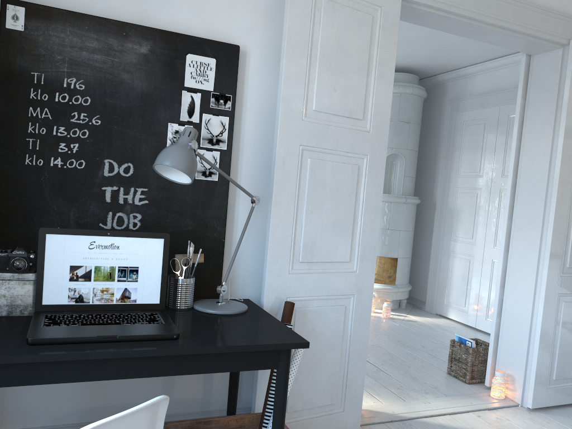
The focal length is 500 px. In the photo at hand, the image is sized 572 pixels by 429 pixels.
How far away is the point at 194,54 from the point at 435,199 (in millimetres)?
4394

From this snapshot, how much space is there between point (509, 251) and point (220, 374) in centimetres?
219

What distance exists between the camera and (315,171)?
2.35 metres

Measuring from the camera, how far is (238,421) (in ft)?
7.01

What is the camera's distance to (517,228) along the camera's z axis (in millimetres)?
3353

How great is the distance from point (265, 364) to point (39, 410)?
110 centimetres

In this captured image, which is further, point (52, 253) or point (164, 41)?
point (164, 41)

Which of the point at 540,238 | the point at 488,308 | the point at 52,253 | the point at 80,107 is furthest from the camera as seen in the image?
the point at 488,308

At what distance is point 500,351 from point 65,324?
2932 mm

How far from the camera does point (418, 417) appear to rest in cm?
294

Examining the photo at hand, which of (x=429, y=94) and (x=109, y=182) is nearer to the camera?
(x=109, y=182)

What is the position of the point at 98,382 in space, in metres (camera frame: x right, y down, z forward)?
(-0.83, 0.70, 2.19)

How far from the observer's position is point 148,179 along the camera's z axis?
214 cm

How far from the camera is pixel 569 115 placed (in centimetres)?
306

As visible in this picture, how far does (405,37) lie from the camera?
4653 mm

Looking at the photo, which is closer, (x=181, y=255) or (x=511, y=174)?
(x=181, y=255)

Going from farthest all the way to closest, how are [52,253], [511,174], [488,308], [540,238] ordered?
[488,308], [511,174], [540,238], [52,253]

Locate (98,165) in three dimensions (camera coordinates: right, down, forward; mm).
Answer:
(-780, -241, 2055)

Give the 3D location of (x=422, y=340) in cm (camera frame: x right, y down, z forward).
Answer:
(127, 109, 462)

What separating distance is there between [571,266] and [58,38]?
125 inches

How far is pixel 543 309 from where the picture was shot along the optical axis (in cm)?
313

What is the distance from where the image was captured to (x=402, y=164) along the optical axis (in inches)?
225

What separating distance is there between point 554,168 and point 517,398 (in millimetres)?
1520
